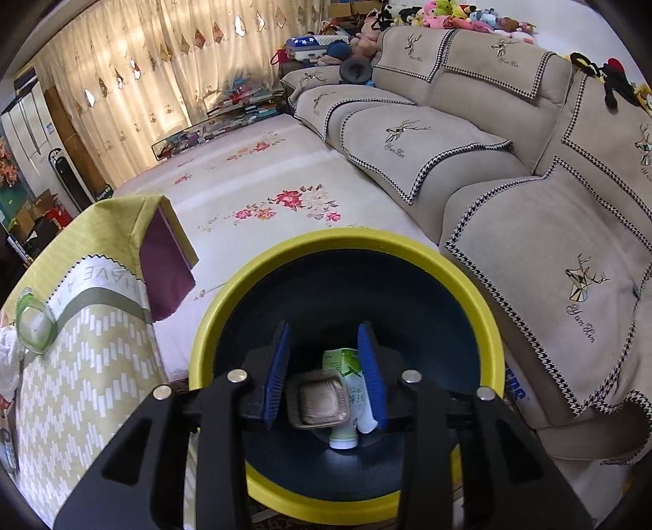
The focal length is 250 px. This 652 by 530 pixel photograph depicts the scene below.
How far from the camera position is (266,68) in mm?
1859

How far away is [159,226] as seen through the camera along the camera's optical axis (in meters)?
0.36

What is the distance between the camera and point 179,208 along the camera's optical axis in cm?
118.2

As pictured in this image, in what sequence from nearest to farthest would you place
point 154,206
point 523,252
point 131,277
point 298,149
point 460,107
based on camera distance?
point 131,277
point 154,206
point 523,252
point 460,107
point 298,149

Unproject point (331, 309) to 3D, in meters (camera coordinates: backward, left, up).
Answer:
(-0.256, -0.009, -0.043)

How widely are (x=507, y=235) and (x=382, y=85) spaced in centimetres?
146.8

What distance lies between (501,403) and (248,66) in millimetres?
2780

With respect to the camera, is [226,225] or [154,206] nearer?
[154,206]

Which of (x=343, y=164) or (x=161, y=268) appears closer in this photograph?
(x=161, y=268)

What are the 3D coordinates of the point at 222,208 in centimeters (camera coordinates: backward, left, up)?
(-110.8, 48.3, 28.5)

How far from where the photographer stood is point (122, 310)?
0.17 m

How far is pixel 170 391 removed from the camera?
0.06m

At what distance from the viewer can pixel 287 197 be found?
1082 mm

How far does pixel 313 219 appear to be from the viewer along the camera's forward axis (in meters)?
0.97

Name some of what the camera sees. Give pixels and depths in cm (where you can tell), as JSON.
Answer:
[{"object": "bin", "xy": [346, 245], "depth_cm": 22.4}, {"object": "tube", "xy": [351, 383]}]

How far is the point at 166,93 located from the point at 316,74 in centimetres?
155.3

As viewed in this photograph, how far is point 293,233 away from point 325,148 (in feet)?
2.35

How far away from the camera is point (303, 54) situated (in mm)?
1415
